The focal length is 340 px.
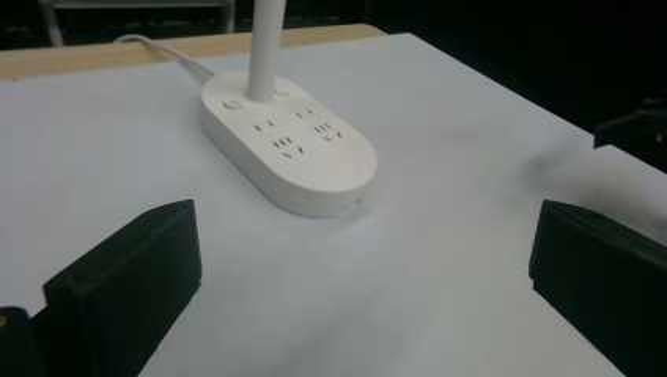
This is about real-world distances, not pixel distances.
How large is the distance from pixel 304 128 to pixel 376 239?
111mm

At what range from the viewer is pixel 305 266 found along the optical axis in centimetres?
23.0

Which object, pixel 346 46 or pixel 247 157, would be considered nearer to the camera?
pixel 247 157

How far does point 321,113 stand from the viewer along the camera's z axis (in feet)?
1.021

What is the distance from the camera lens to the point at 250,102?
29.6 centimetres

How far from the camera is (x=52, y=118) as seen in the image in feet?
0.885

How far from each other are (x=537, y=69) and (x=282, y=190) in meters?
0.939

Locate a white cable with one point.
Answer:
(183, 57)

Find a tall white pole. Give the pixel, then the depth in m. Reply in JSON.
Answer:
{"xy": [263, 47], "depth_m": 0.266}

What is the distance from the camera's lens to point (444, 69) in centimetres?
55.0

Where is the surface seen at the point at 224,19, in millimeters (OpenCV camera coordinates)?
(-525, -812, 1627)

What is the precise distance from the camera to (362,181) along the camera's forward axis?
259 mm

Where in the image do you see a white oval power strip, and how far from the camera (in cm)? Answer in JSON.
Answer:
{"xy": [291, 148], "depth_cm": 26.6}

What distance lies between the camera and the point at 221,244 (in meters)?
0.226

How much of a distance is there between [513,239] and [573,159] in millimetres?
218

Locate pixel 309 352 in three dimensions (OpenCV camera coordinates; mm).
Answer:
(-14, 92, 190)

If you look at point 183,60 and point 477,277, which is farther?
point 183,60

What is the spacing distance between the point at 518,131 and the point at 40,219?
50.5 cm

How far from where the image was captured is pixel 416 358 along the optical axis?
0.664ft

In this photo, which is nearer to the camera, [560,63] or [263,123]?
[263,123]
